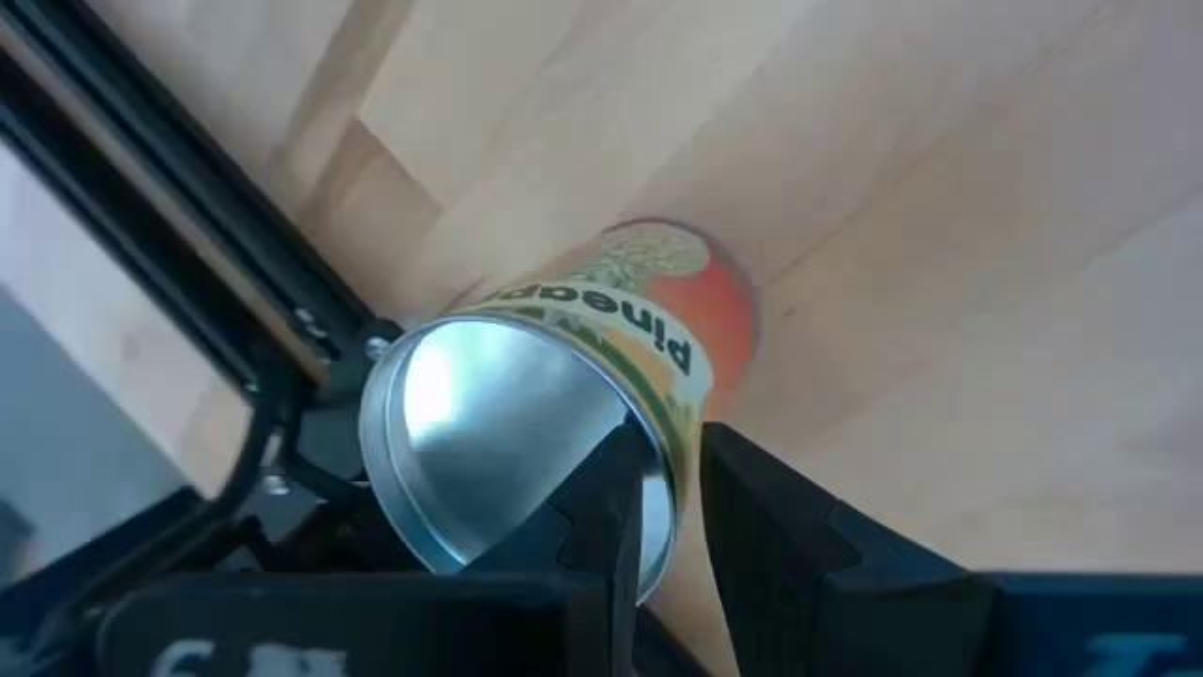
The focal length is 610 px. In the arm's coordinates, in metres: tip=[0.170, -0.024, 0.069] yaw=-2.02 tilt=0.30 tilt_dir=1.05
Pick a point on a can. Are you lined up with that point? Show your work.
Can: at (615, 337)
Where the gripper would land: (663, 449)
Offset right in the image: about -0.008 m
Offset up in the image: about 0.021 m
Image right, in the arm's axes = (cos(yaw), sin(yaw)) = (cos(-2.02), sin(-2.02)) = (-0.434, -0.901)
Image up, in the arm's axes = (-sin(yaw), cos(yaw)) = (0.901, -0.434)
Move = offset right * image right + offset up * image up = -0.008 * (-0.434, -0.901) + 0.021 * (0.901, -0.434) = (0.022, -0.002) m
Goal = tip + move = (0.170, -0.024) + (0.022, -0.002) = (0.192, -0.026) m
Distance to move = sqrt(0.022^2 + (-0.002)^2) = 0.022 m
Lined up (within 0.02 m)? 0.022 >= 0.02, so no
